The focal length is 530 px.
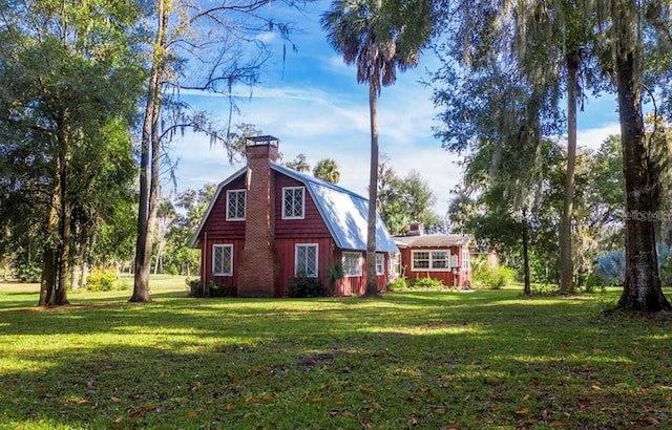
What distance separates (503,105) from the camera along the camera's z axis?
13.1 m

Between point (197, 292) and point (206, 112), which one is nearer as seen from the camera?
point (206, 112)

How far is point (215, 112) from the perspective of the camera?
15.9 meters

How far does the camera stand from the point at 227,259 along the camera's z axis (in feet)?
70.9

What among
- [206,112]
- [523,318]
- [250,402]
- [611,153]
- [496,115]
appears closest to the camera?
[250,402]

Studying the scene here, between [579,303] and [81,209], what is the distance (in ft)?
46.9

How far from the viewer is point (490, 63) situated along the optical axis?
11156mm

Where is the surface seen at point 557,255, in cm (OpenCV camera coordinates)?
(844, 154, 2042)

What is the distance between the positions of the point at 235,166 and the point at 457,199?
115ft

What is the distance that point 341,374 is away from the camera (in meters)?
5.59

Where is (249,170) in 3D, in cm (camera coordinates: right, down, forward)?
(-307, -158, 1894)

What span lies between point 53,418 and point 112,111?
830 centimetres

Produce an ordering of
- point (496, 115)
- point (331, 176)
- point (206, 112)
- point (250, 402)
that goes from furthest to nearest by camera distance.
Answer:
point (331, 176)
point (206, 112)
point (496, 115)
point (250, 402)

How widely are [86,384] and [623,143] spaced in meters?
9.59

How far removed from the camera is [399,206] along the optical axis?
46.9 m

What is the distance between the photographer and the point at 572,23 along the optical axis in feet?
37.3

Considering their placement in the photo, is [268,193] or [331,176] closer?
[268,193]

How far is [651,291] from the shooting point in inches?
380

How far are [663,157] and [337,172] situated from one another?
2598 centimetres

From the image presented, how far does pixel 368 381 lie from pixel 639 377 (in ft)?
8.72

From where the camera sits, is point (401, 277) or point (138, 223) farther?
point (401, 277)

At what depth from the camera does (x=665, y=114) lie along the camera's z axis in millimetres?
14125

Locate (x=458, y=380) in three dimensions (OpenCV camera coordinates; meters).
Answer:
(1.19, 1.60, 5.19)
